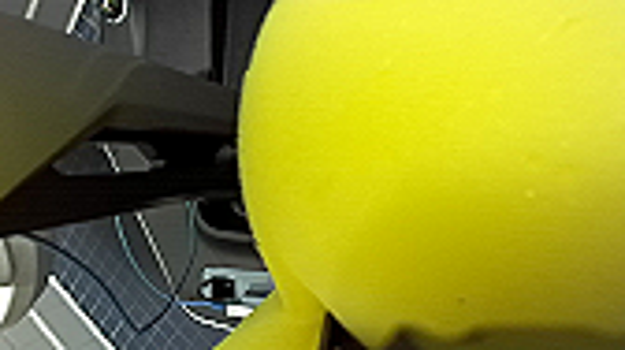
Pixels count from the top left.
The spot at pixel (113, 39) lies at roughly 50.9 centimetres from the camera.
The spot at pixel (232, 80) is at a depth of 47.2 centimetres.
The 3D distance between the spot at pixel (243, 20) and the spot at pixel (191, 243) comes to 33.6 centimetres.
The Euclidean distance from the spot at pixel (232, 80) to the spot at pixel (236, 76) measures 0.8 centimetres.
